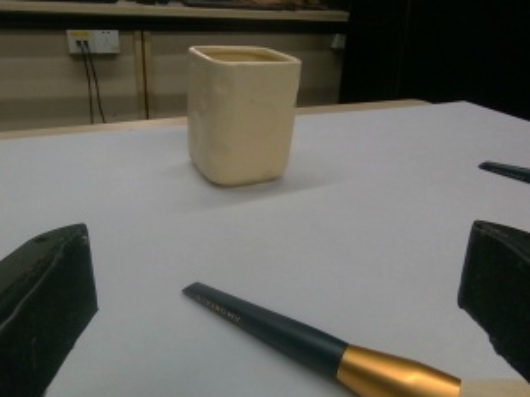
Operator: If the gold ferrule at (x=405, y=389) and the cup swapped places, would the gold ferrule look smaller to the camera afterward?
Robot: Yes
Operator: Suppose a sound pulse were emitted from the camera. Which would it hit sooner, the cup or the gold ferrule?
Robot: The gold ferrule
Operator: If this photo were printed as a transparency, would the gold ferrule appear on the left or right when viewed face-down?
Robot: Left
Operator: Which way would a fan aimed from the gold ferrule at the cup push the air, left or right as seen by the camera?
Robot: Left
